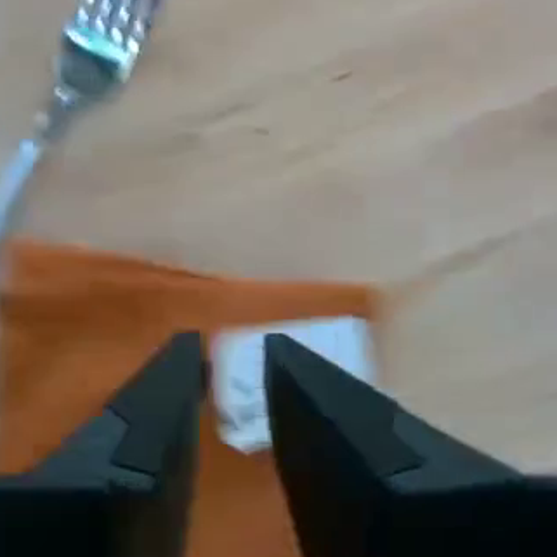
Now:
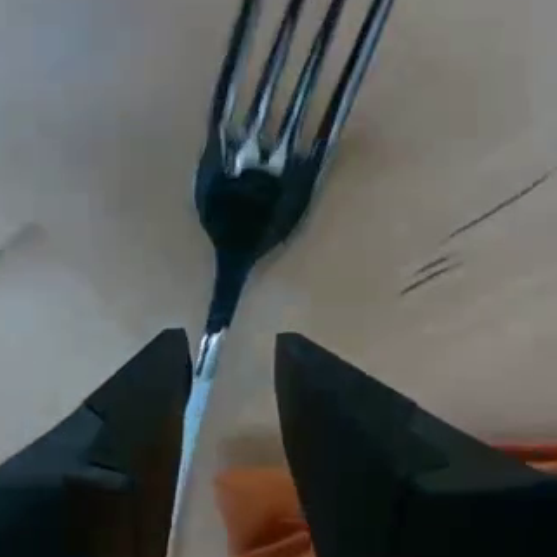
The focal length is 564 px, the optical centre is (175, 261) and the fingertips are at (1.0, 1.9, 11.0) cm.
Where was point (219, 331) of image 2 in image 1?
[44, 145]
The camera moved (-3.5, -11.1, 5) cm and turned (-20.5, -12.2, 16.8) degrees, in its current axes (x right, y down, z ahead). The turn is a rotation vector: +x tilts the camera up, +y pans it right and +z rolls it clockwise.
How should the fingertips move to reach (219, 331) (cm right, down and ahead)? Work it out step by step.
Match in image 1: (44, 145)
Lens distortion: small
Corrected for the turn = (44, 145) rotated by (20.5, 12.2, -16.8) degrees = (94, -49)
Shift in y = -49 − 331 = -380 px
Pixels from centre = -49 − 261 = -310 px
Depth = (focal length × move down − pixels from centre × move ahead) ÷ shift = (564 × (-11.1) − (-310) × 5) ÷ (-380) = (-6260.4 − (-1550)) ÷ (-380) = -4710.4 ÷ (-380) = 12.4 cm
Right of the camera = (x − centre x) × depth ÷ focal length = (219 − 175) × 12.4 ÷ 564 = 1.0 cm
Down from the camera = (y − centre y) × depth ÷ focal length = (331 − 261) × 12.4 ÷ 564 = 1.5 cm
From the fingertips = (right, down, depth) − fingertips = (1.0, 1.5, 12.4) − (1.0, 1.9, 11.0) = (0.0, -0.4, 1.4) cm
Would the fingertips close on that exact spot? maybe
